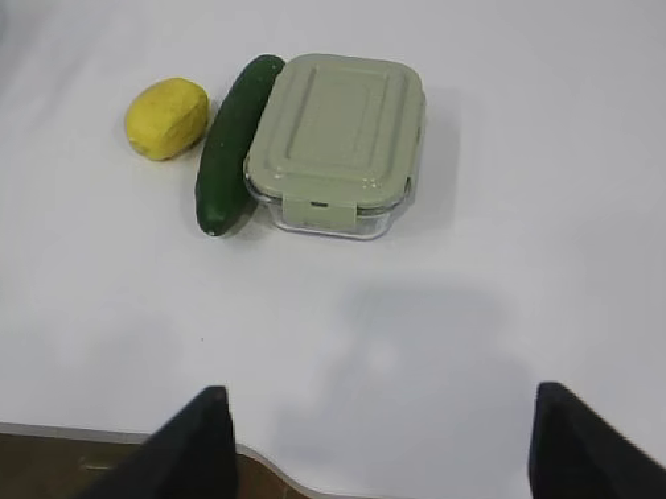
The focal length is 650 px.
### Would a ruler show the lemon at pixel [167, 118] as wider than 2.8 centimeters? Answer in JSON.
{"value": true}

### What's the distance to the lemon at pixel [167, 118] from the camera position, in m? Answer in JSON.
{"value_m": 0.453}

